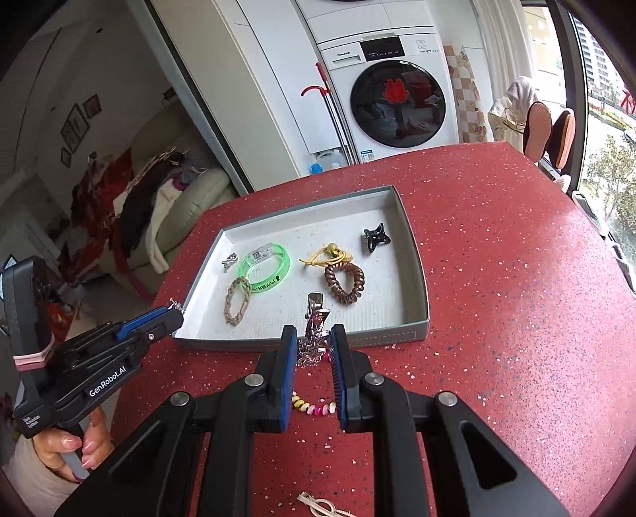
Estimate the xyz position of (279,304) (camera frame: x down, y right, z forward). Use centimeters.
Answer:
(3.8, -3.7, 28.2)

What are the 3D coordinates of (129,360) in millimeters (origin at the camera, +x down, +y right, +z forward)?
(58, -118, 119)

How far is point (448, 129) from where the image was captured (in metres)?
0.98

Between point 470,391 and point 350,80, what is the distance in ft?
4.12

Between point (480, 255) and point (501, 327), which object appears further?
point (480, 255)

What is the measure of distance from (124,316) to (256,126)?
5.397ft

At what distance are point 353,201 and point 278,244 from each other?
12.6cm

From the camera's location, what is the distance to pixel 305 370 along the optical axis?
0.22m

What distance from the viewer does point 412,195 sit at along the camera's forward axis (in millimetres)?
334

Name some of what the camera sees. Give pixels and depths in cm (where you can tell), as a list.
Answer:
- gold hairpin [322,506]
- red speckled table [516,318]: 16.7 cm
- silver sparkly hair clip [315,318]: 13.1 cm

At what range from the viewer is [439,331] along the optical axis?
0.20 m

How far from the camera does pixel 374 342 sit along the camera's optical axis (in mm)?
203

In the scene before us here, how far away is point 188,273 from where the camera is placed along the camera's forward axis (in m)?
0.42

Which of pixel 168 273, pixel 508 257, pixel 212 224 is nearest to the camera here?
pixel 508 257

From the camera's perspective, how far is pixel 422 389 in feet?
0.56

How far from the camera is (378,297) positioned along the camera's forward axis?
0.24m

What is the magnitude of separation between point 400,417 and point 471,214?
306mm

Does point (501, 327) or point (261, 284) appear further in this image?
point (261, 284)
